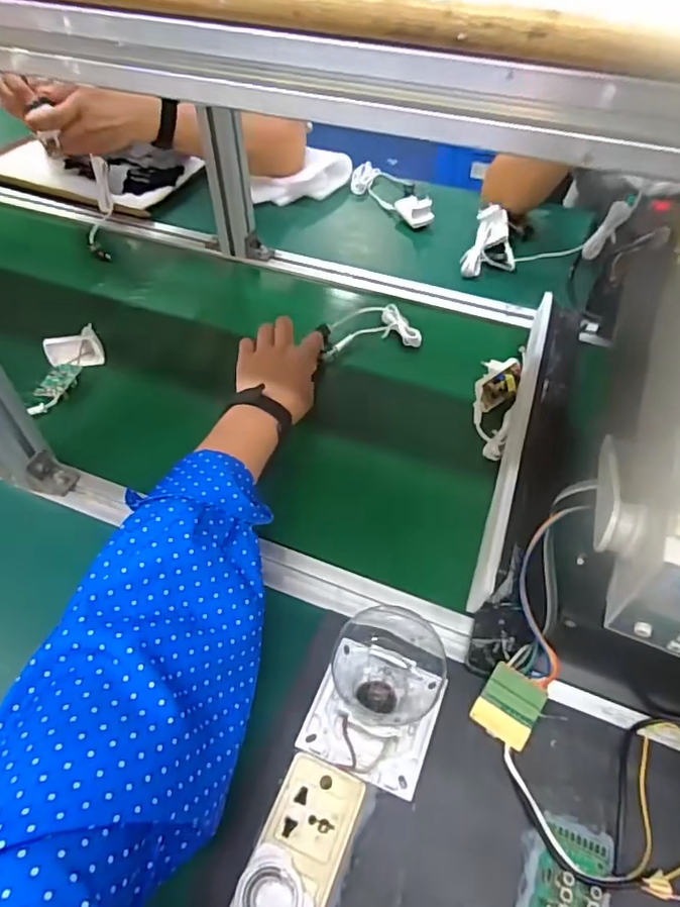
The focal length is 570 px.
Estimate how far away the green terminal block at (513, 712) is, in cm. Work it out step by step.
Endpoints: (528, 677), (491, 736)
Physical span ≈ 5.1 cm
Apparent span = √((528 − 491)² + (736 − 677)²) = 70 px
Distance = focal length × physical span ÷ apparent span = 570 × 5.1 ÷ 70 = 41.5 cm
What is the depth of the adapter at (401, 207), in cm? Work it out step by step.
Endpoints: (353, 170), (434, 220)
Physical span ≈ 15.4 cm
Apparent span = √((434 − 353)² + (220 − 170)²) = 95 px
Distance = focal length × physical span ÷ apparent span = 570 × 15.4 ÷ 95 = 92.4 cm
